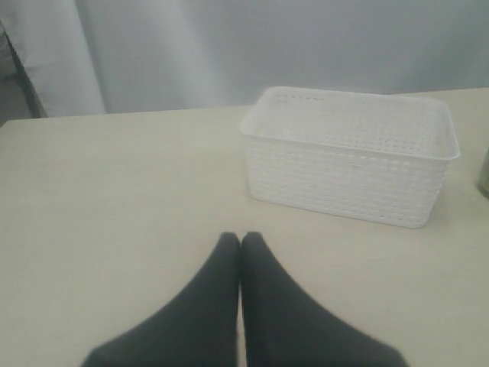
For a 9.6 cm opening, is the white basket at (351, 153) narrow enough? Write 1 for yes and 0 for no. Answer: 0
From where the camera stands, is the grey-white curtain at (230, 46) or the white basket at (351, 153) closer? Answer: The white basket sits closer.
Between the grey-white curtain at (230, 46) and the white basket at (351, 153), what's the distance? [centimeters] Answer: Approximately 40.6 cm.
